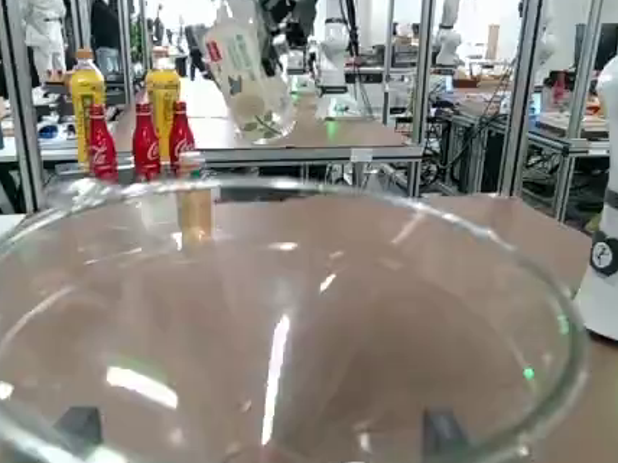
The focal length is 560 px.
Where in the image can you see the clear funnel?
(263, 346)

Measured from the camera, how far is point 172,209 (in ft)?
0.574

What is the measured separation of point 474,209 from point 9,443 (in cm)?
136.8

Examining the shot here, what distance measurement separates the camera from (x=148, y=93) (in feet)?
3.403

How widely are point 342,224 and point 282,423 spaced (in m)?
0.064

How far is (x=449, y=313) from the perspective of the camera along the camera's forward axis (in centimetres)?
15.5

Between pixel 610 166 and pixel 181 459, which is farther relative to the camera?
pixel 610 166

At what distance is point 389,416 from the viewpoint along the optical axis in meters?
0.158

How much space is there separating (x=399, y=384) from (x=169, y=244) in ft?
0.265

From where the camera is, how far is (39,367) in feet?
0.428

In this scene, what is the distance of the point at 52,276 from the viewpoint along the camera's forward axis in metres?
0.140

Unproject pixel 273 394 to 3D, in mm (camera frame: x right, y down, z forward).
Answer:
(-11, 51, 173)

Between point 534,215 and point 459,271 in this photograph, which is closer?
point 459,271

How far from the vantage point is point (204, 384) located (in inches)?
6.70

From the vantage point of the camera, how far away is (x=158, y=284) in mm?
169

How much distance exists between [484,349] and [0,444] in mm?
108

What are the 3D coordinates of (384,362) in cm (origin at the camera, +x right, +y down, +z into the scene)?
(2.2, 3.8, 16.3)

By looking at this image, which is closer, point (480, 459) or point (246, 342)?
point (480, 459)
